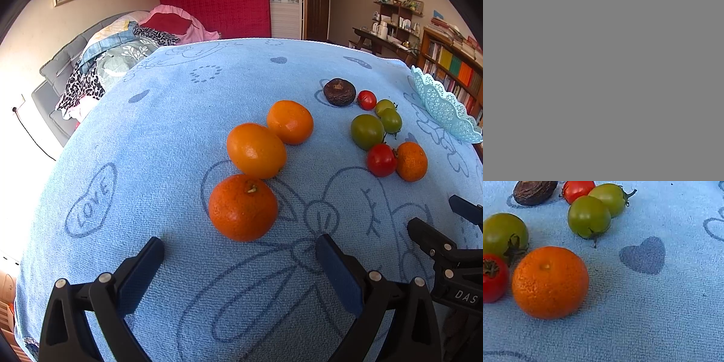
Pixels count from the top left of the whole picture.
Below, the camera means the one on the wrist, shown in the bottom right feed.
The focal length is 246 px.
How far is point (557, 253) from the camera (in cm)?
11.8
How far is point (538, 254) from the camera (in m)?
0.12
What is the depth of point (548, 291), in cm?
11.2
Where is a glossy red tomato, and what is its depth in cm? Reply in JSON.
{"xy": [486, 277], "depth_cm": 12.5}
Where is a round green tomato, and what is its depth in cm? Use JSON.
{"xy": [502, 237], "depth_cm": 13.9}
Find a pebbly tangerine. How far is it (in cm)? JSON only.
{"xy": [550, 282], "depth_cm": 11.2}
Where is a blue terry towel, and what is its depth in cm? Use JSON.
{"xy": [630, 325], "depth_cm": 12.8}
